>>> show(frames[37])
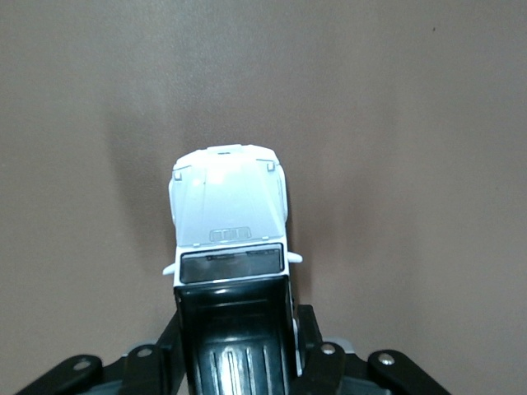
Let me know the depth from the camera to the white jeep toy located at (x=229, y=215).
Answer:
13.3 centimetres
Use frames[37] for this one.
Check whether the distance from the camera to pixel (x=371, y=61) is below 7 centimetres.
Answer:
no
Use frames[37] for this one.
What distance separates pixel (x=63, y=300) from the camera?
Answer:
16.4 centimetres
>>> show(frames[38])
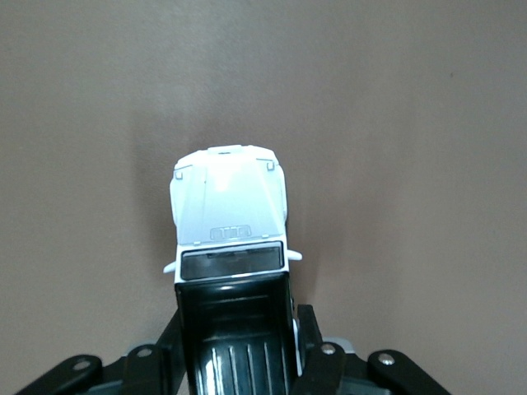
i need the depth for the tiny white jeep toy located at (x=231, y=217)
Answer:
13.4 centimetres
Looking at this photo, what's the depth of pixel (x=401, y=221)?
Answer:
17.4 centimetres
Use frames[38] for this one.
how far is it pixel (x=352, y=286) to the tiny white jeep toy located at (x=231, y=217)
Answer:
8.4 centimetres
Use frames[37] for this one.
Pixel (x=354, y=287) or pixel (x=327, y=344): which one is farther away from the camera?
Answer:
pixel (x=354, y=287)
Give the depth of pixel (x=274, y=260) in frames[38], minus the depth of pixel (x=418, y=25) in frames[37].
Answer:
-2.9 centimetres
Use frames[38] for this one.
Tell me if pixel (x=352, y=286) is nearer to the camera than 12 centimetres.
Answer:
no
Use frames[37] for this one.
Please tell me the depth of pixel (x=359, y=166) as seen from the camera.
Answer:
16.6 centimetres
